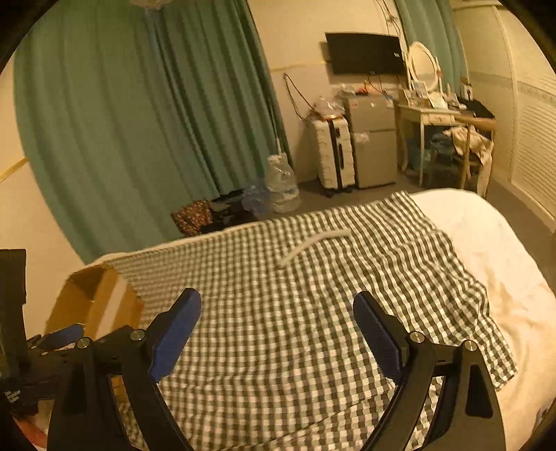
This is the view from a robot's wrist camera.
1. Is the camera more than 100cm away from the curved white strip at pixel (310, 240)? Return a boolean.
False
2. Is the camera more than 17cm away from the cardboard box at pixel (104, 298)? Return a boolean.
True
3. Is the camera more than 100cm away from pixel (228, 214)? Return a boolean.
True
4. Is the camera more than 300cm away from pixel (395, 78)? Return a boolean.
False
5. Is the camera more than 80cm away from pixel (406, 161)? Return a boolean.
True
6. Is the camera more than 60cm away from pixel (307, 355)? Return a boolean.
False
